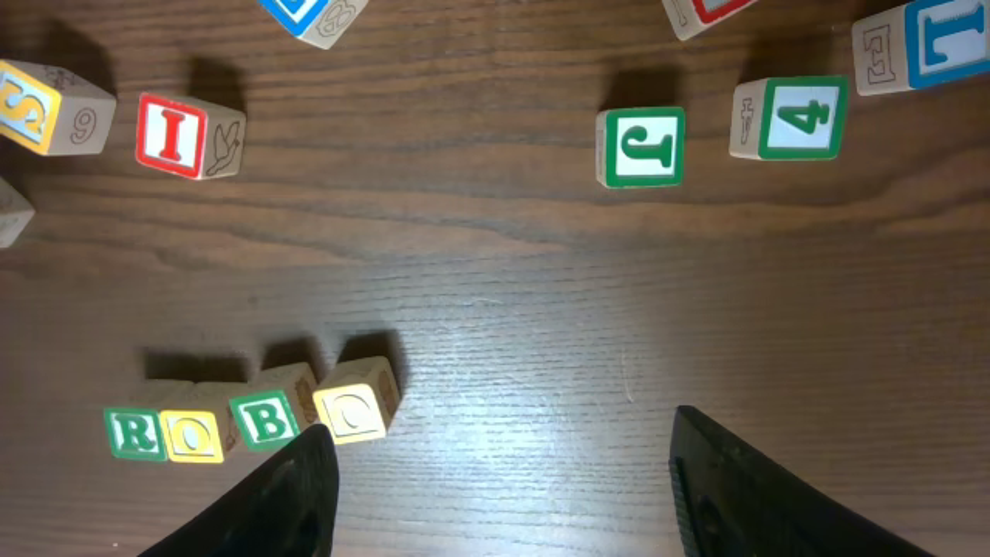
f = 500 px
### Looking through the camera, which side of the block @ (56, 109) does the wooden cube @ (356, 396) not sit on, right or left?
left

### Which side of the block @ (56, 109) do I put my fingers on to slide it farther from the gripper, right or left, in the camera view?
right

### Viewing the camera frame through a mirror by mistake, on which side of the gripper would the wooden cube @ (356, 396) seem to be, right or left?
right

